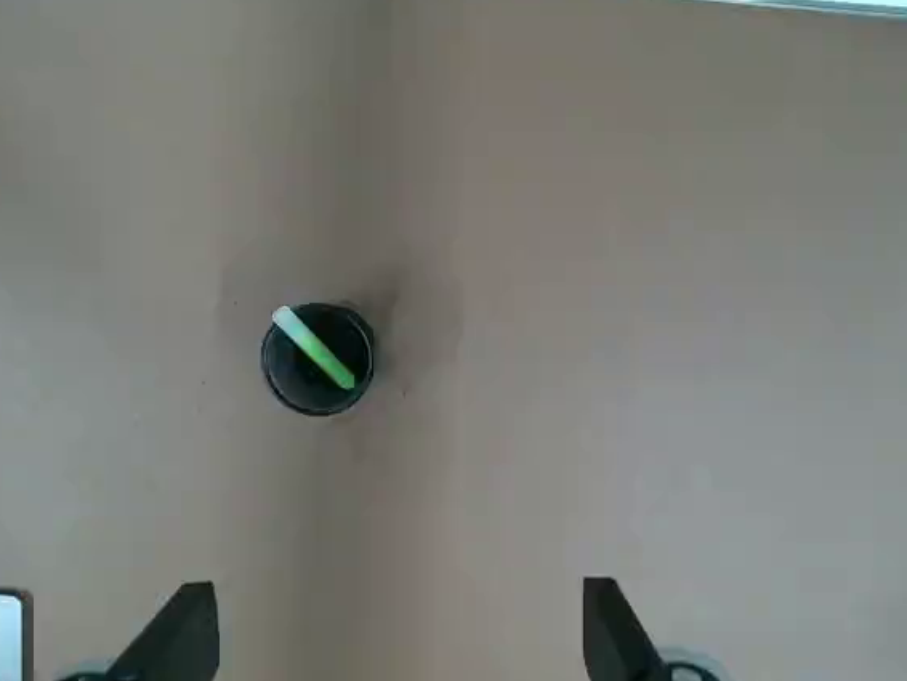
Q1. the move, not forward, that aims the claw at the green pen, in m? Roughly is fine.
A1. Left 0.11 m; up 0.05 m.

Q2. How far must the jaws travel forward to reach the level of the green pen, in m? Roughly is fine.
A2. 0.32 m.

